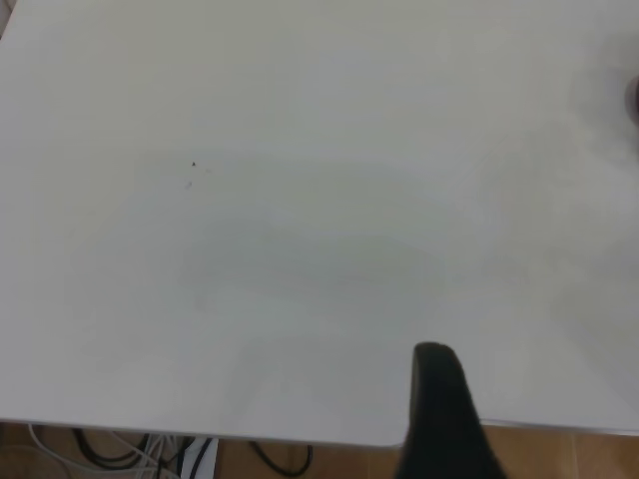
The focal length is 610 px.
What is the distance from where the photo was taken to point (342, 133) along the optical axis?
0.58 metres

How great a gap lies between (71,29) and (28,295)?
297 millimetres

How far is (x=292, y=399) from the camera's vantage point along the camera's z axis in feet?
1.55

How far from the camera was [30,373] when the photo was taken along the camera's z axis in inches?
19.07

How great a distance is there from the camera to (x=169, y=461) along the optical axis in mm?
1464

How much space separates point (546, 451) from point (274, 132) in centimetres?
117.8

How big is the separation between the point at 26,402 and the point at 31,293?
0.298 ft

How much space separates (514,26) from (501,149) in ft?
0.51

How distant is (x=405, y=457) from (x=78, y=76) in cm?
62.1

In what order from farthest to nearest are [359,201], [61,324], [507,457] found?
[507,457] → [359,201] → [61,324]

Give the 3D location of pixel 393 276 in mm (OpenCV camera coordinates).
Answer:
(57, 26, 517)

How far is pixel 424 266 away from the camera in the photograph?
0.52 metres

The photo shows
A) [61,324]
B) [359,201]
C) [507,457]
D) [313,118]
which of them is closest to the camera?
[61,324]

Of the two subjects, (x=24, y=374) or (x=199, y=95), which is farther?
(x=199, y=95)

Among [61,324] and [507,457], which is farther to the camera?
[507,457]

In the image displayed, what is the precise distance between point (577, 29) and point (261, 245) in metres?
0.40

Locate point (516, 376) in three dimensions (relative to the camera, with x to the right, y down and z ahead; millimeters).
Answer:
(148, 101, 480)

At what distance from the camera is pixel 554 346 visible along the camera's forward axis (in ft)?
1.61

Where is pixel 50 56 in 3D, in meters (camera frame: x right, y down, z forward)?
(-0.279, -0.193, 0.626)

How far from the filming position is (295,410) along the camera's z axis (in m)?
0.47

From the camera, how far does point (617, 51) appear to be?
0.62 metres

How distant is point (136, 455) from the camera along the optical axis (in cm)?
148.2
